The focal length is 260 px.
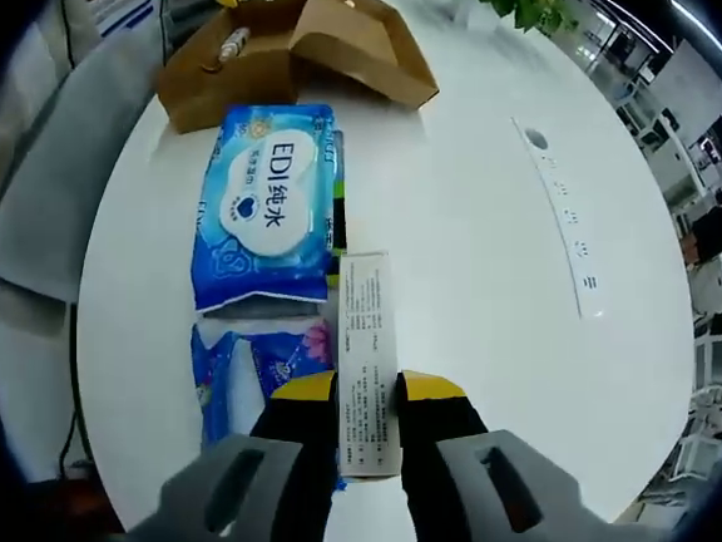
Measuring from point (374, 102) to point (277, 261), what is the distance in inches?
8.99

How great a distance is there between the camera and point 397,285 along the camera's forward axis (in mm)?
207

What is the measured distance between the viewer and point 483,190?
242mm

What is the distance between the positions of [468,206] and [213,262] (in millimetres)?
226

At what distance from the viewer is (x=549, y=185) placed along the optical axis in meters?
0.26

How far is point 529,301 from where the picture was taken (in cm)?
21.1

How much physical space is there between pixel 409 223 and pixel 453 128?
0.492ft

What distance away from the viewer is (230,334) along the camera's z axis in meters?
0.14

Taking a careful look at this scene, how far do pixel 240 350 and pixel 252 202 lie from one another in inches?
4.25

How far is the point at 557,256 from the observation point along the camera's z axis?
228 millimetres

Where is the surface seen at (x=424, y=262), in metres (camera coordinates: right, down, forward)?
(0.052, -0.007, 0.214)

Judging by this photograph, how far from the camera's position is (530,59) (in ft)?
1.31

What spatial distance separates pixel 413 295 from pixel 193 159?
0.870 feet

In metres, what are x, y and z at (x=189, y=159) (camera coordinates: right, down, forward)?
(-0.190, -0.119, 0.228)

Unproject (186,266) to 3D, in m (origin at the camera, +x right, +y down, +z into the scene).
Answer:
(-0.154, -0.002, 0.196)

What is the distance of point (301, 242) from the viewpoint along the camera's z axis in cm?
17.5

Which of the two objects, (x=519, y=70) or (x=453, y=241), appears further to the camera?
(x=519, y=70)

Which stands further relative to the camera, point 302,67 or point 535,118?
point 535,118

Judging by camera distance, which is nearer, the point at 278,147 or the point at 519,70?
the point at 278,147

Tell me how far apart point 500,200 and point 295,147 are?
20.7 cm

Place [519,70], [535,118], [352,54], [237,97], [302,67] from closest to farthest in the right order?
[352,54] → [237,97] → [302,67] → [535,118] → [519,70]

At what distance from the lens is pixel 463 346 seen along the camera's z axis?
19.6 cm

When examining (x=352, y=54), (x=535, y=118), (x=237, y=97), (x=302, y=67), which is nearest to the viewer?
(x=352, y=54)
